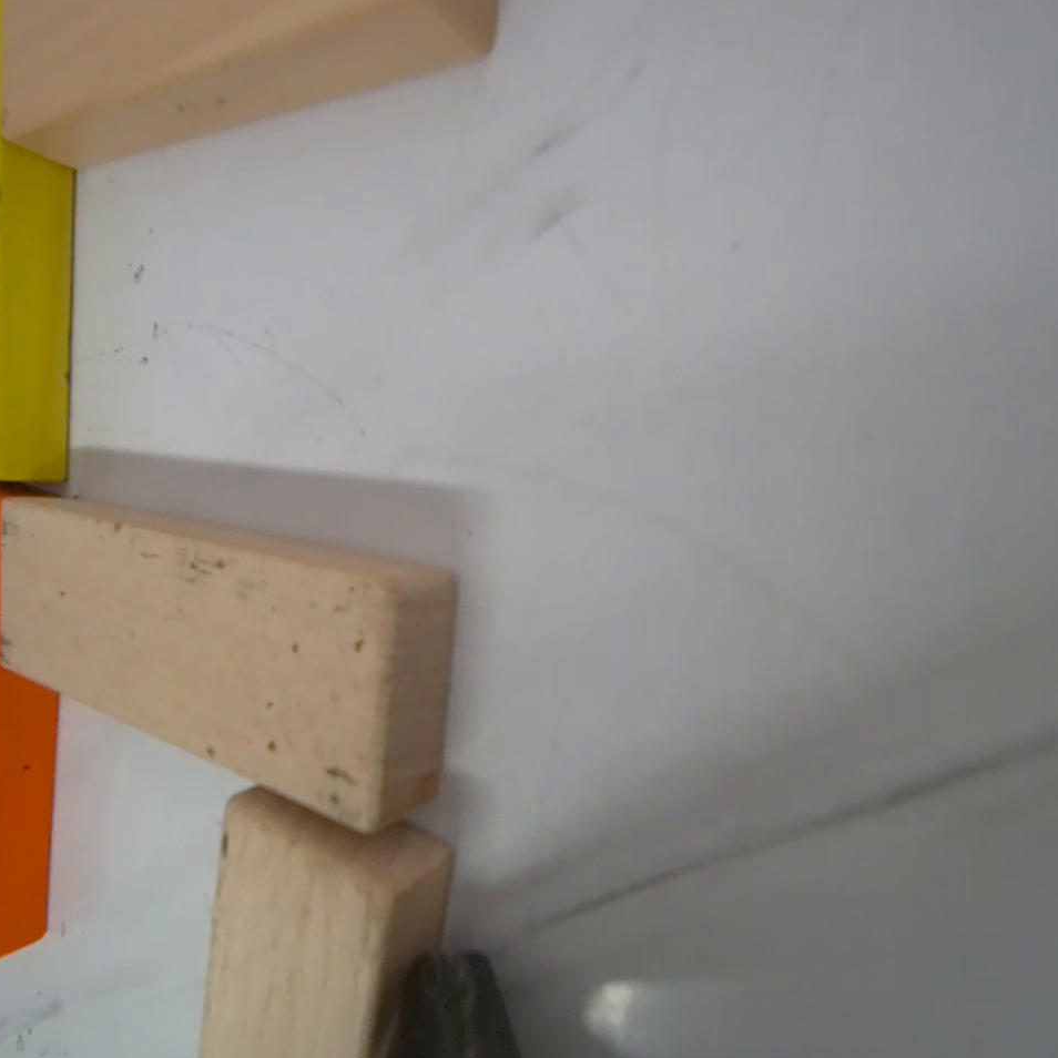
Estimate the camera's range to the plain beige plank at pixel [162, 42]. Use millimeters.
98mm.
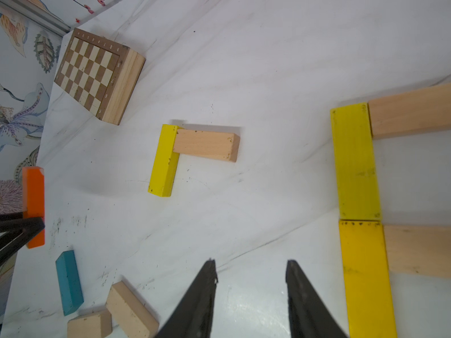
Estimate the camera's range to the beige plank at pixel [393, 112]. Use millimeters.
150mm.
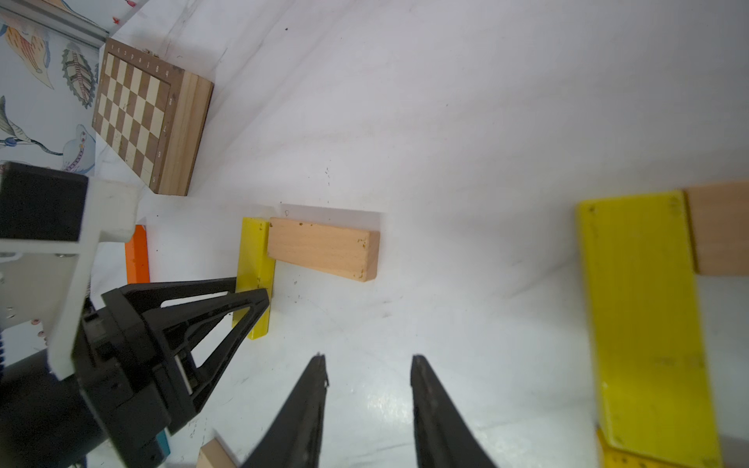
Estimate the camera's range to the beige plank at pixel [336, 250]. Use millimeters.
166mm.
